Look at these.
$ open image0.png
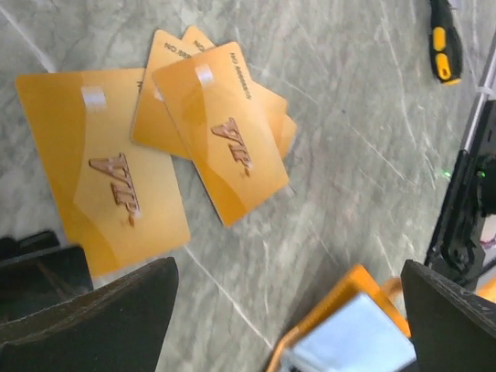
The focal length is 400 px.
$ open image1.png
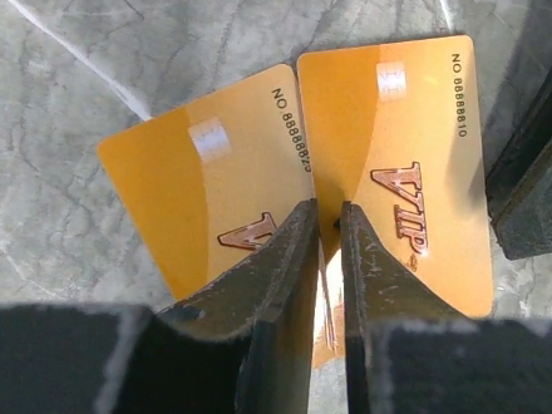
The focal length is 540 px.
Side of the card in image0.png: left.
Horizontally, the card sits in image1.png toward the right.
